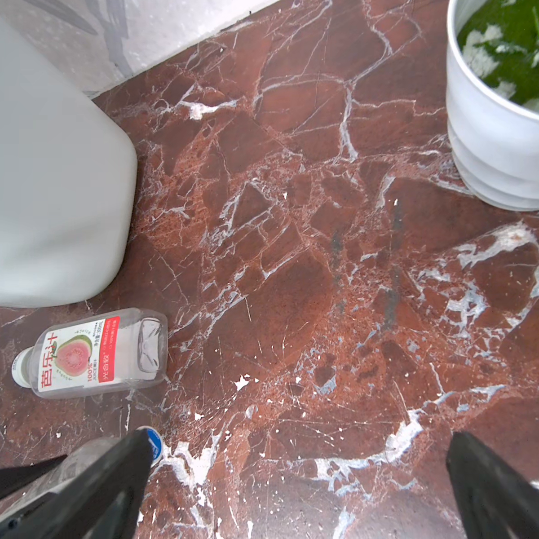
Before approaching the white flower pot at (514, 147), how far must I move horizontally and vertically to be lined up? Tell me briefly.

The offset is 10.7 cm right and 7.2 cm up.

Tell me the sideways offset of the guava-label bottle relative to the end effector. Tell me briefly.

16.6 cm left.

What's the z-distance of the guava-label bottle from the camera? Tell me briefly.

That's 26.1 cm.

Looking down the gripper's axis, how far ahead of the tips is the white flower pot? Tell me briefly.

9.2 cm ahead.

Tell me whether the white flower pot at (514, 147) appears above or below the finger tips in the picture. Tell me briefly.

In the picture, the white flower pot at (514, 147) is above the finger tips.

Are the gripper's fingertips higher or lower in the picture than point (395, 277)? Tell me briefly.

In the picture, the gripper's fingertips appear lower than point (395, 277).

